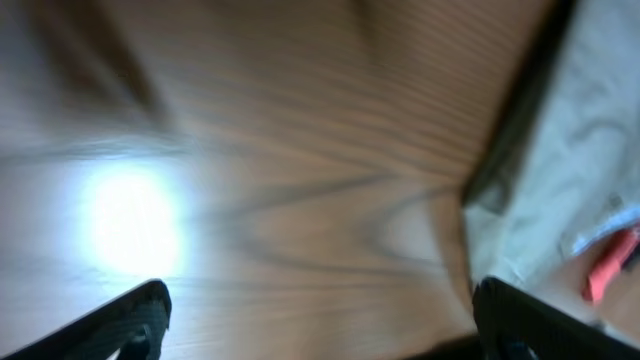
Guess how far pixel 533,92 is from the lens. Measure in cm. Just the number. 23.0
Pixel 119,280 — depth in cm? Just the number. 15.2
Camera distance of pixel 80,161 in cm? Just the number. 12.3
Pixel 188,202 — depth in cm? Just the number. 15.1
